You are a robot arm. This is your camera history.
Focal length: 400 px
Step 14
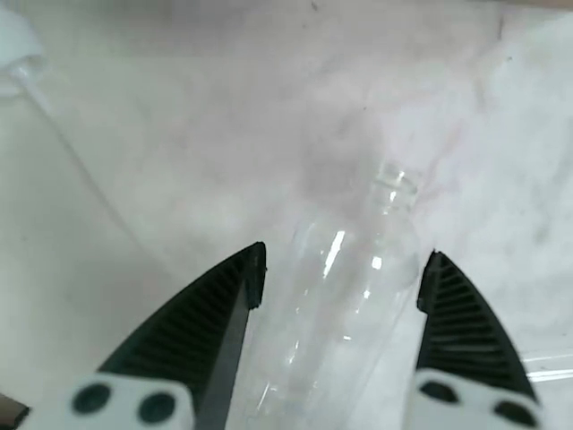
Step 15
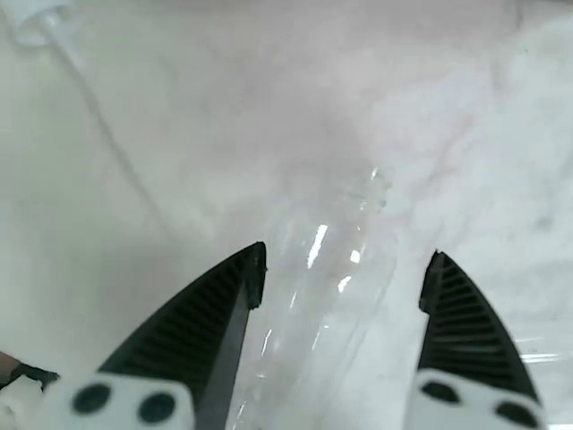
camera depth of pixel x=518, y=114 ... 14.2 centimeters
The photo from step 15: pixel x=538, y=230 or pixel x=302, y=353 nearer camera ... Pixel x=538, y=230
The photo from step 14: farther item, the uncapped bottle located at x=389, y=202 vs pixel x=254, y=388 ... Pixel x=254, y=388
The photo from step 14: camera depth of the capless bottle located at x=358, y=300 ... 15.8 centimeters
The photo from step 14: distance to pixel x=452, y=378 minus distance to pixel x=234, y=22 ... -5.7 centimeters
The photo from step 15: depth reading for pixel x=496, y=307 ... 16.1 centimeters
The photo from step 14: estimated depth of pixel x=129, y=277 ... 16.5 centimeters
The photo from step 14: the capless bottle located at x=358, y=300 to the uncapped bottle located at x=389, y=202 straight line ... 4.1 centimeters
